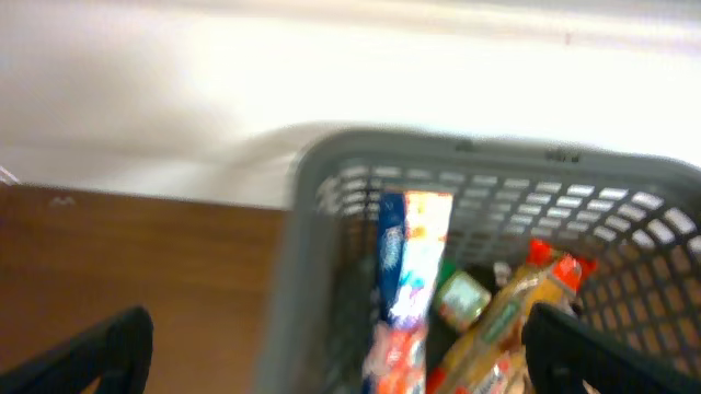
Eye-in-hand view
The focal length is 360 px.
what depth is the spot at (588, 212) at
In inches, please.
16.9 in
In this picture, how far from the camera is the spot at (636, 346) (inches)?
15.9 in
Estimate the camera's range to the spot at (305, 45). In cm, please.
36.6 cm
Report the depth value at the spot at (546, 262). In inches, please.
18.8 in
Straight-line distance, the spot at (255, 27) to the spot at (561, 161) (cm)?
34.5 cm
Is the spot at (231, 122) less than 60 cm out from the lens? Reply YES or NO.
YES
